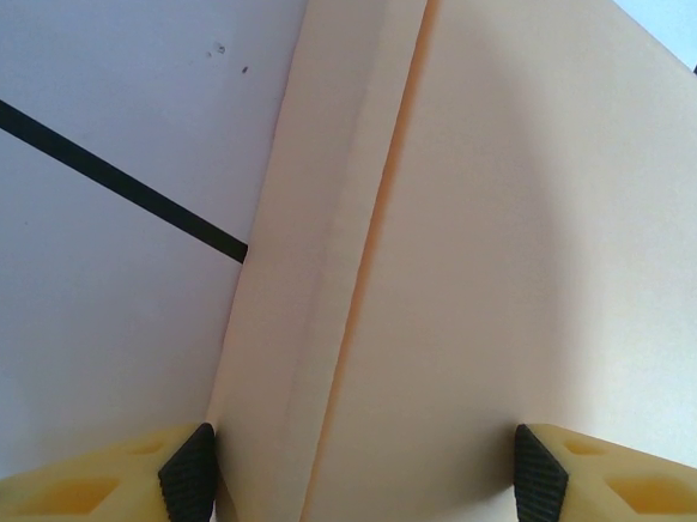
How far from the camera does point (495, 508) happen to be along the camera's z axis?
93 millimetres

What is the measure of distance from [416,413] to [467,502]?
0.025 metres

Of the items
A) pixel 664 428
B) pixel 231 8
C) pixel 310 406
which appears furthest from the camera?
pixel 664 428

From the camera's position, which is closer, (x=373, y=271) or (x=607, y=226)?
(x=373, y=271)

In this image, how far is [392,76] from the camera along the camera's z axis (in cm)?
6.8

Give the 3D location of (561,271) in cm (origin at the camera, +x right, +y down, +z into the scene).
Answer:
(4.2, 0.2, 9.3)

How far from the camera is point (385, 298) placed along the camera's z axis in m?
0.074

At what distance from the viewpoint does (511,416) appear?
0.304 ft

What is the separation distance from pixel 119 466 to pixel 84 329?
0.027m

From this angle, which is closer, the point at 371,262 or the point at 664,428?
the point at 371,262

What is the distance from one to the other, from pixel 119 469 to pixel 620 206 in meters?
0.105

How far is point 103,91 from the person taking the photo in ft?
0.271

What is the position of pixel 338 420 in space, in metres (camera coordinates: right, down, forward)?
(-0.002, 0.025, 0.073)

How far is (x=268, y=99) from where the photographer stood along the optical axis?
97 millimetres

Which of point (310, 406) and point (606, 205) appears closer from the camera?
point (310, 406)

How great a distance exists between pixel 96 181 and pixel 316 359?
0.051 m

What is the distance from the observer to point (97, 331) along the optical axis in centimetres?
8.8

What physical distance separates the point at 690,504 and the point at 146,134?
0.104 m

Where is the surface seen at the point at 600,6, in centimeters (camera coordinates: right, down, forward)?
(4.6, -4.6, 8.6)

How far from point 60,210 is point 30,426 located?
0.039m

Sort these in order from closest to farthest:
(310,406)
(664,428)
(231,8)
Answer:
(310,406) → (231,8) → (664,428)

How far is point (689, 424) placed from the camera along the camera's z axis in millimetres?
128

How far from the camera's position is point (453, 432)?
8.6cm
